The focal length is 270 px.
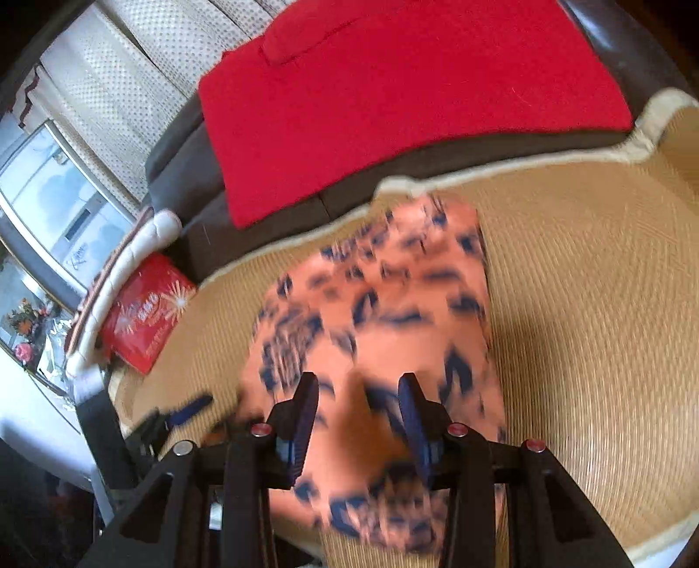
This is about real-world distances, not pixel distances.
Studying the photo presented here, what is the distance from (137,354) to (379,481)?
76.0cm

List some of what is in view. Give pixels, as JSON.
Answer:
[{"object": "garment", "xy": [393, 306]}]

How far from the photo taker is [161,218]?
0.599 metres

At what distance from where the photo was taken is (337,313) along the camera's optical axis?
19.7cm

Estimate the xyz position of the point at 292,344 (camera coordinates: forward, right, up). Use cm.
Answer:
(21.4, -4.9, -3.1)

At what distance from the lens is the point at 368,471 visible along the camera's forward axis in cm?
12.4

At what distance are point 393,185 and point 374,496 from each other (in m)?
0.440

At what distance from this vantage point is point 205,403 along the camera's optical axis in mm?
264

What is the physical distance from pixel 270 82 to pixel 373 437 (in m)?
0.615

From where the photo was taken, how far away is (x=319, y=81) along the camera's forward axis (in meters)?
0.366

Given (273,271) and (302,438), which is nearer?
(302,438)

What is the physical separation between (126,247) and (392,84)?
742 mm

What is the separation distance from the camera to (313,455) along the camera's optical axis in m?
0.143

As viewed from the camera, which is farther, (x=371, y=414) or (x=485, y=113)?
(x=485, y=113)

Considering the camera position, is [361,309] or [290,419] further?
[361,309]

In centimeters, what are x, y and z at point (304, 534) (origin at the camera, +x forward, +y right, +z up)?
(16.1, -4.0, -19.0)

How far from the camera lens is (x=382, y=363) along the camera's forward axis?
0.154m

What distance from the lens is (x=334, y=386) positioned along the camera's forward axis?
16.4 cm
